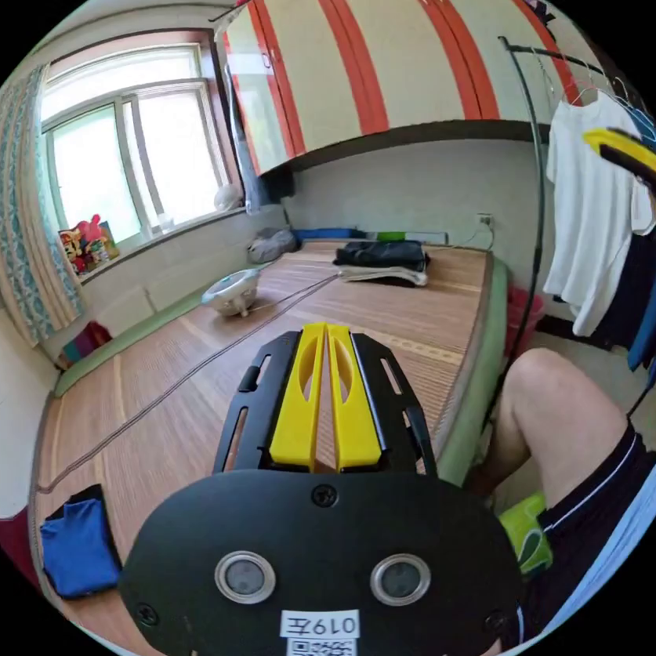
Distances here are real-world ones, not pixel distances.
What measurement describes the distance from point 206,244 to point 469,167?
228.9cm

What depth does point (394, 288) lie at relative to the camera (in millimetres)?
1050

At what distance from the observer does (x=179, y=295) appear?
5.524 ft

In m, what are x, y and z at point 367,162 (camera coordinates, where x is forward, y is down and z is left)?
(1.550, -1.399, -0.353)

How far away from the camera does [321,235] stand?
202.0 centimetres

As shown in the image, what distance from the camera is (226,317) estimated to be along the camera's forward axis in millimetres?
1177

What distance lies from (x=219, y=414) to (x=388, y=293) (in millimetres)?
856

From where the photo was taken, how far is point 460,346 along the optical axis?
64.7cm

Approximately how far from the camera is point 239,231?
2.02 meters

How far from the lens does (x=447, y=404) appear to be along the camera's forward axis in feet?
1.63

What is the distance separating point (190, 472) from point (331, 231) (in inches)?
79.64

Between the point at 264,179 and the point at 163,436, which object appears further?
the point at 264,179

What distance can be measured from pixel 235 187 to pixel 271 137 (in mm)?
857

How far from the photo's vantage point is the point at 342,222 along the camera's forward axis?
2.03 meters

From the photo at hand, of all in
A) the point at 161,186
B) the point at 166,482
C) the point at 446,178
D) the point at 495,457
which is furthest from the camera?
the point at 161,186

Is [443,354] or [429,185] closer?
[443,354]

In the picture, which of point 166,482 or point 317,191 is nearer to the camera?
point 166,482

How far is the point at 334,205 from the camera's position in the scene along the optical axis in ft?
6.49

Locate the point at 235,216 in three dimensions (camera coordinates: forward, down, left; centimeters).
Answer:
(195.5, -113.3, 93.3)

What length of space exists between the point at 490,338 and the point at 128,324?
7.692ft

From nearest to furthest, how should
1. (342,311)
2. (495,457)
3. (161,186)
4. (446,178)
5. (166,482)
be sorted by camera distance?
(166,482), (495,457), (342,311), (446,178), (161,186)

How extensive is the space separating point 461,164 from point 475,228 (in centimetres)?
49.1

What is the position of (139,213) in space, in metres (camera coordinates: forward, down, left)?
(1.392, -1.051, 1.723)
